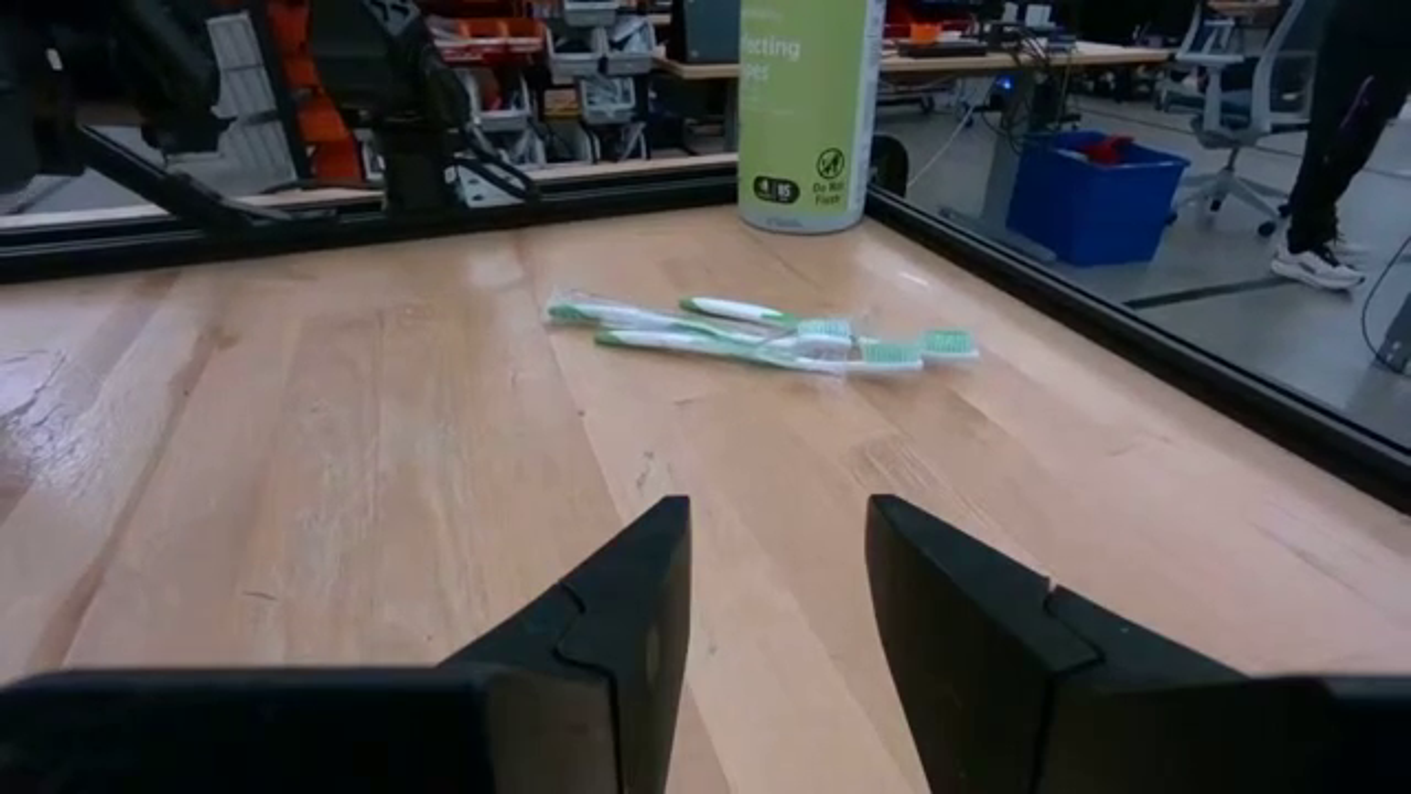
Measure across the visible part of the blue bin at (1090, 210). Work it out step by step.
Physical size ≈ 54.7 cm
Edges: (1018, 176), (1165, 223)
Apparent size = √((1165 - 1018)² + (223 - 176)²) = 154 px
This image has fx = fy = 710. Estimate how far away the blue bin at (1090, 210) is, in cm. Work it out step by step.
Depth = focal length · physical size / apparent size = 710 · 54.7 / 154 = 252.2 cm
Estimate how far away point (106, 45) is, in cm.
30.0
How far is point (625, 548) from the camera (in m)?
0.08
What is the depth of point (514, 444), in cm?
33.2
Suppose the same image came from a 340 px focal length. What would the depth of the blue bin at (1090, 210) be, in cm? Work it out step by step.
Depth = focal length · physical size / apparent size = 340 · 54.7 / 154 = 120.8 cm
